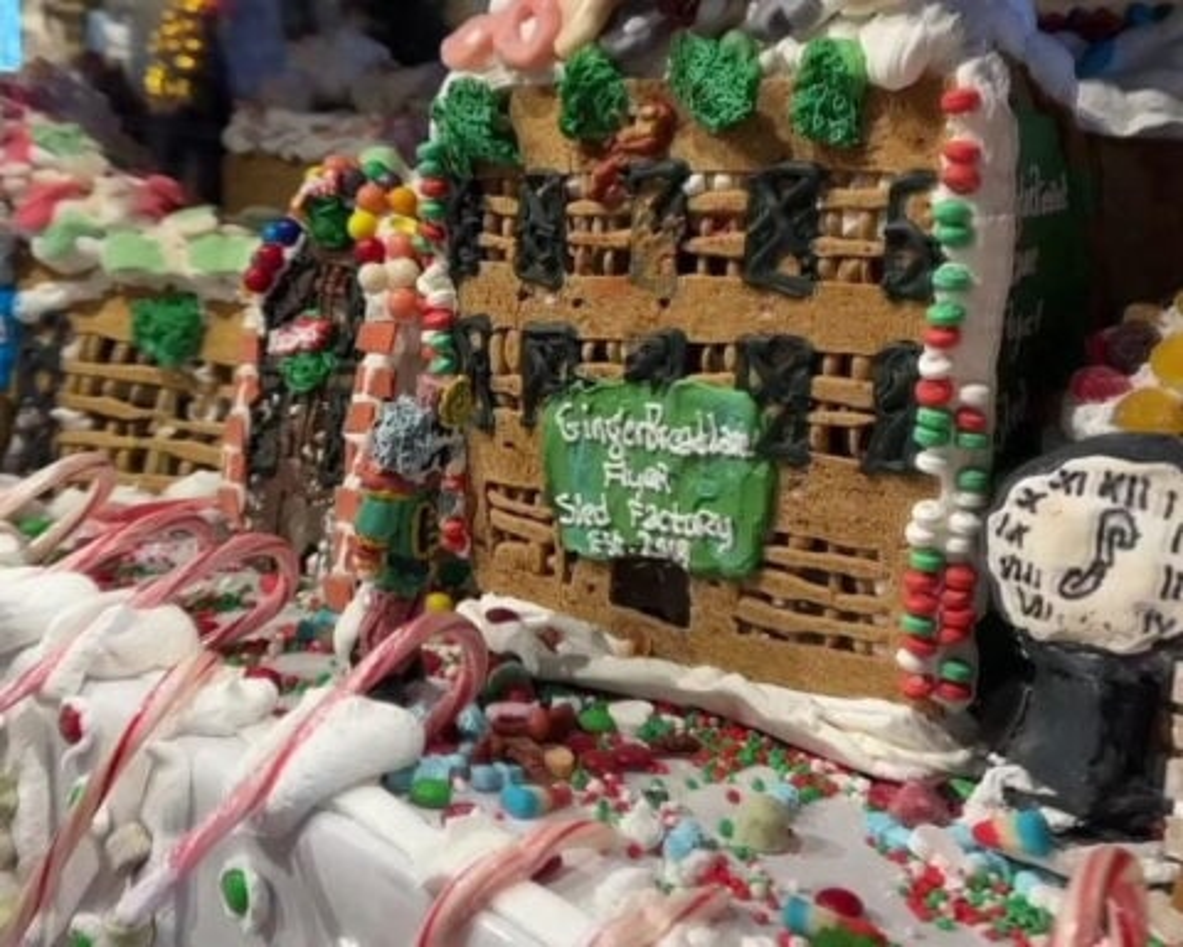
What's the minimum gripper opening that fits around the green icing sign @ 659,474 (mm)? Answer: approximately 81 mm
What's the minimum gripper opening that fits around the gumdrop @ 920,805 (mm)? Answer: approximately 19 mm
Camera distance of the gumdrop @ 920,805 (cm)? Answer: approximately 78.4 cm
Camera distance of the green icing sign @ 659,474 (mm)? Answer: approximately 861 mm
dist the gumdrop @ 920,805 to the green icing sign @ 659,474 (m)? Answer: approximately 0.150 m
